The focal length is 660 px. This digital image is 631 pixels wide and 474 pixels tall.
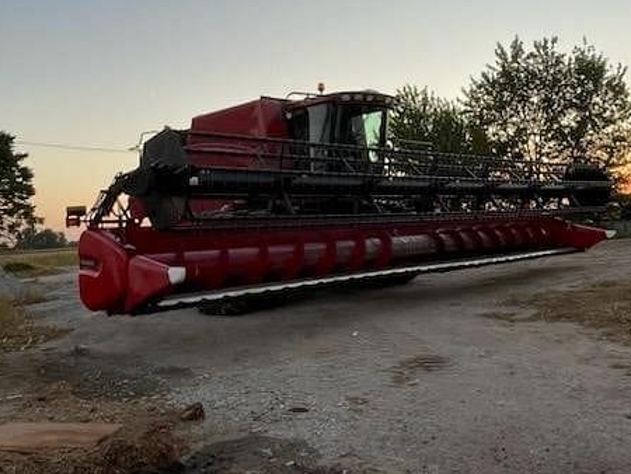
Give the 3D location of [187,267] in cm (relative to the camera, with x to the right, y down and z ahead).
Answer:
(-135, 31, 712)

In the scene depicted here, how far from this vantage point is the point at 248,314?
9287 mm

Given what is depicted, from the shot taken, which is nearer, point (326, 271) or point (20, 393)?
point (20, 393)

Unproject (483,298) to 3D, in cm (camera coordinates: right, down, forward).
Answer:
(250, 91, 974)

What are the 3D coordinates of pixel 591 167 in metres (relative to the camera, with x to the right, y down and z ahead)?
(5.65, -1.42, 13.15)

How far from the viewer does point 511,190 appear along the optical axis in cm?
1144

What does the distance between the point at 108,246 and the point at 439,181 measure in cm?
520

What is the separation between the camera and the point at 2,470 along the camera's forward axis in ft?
12.8

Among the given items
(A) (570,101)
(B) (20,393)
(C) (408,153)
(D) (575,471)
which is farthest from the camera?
(A) (570,101)

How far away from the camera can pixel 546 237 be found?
1205cm

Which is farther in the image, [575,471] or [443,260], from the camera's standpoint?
[443,260]

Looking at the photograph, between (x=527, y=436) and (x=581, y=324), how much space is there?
3.70 m

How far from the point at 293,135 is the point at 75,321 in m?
4.42

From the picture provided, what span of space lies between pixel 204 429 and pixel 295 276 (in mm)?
3651

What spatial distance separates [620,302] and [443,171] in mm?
3482

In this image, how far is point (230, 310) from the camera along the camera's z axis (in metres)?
9.21

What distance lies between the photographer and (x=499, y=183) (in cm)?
1112

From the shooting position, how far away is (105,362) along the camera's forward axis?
7.09 m

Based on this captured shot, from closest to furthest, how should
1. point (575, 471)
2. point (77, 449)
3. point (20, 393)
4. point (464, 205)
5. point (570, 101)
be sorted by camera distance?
point (575, 471), point (77, 449), point (20, 393), point (464, 205), point (570, 101)

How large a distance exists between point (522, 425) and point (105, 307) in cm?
443

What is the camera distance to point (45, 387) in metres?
6.04

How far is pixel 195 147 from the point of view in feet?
24.2

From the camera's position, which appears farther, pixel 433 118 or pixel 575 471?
pixel 433 118
